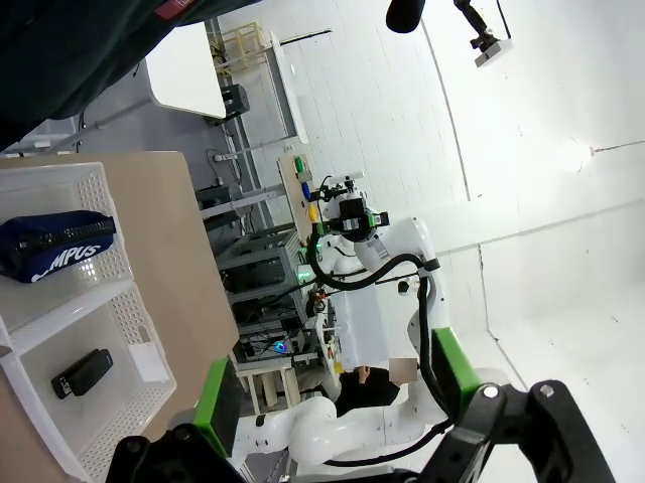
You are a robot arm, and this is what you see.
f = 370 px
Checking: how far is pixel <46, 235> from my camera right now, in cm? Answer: 37.3cm
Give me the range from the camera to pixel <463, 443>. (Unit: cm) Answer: 7.5cm
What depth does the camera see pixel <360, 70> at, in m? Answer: 3.817m
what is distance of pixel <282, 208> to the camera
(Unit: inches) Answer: 187.3in
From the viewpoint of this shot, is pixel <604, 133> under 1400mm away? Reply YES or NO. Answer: NO
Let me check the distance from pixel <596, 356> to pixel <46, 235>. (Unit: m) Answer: 4.318m
